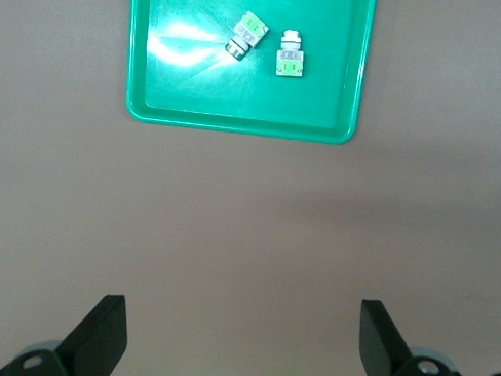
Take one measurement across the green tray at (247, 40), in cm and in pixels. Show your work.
Real span ≈ 33.9 cm
Opposite edges: (129, 25), (366, 56)
Span in pixels = √((366 − 129)² + (56 − 25)²) = 239 px
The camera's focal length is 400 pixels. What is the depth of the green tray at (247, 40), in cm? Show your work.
Distance = focal length × real span / span in pixels = 400 × 33.9 / 239 = 56.7 cm
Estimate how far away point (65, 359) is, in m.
0.113
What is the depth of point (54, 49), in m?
0.581
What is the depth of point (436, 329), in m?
0.686
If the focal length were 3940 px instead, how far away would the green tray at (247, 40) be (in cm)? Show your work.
Distance = focal length × real span / span in pixels = 3940 × 33.9 / 239 = 558.9 cm
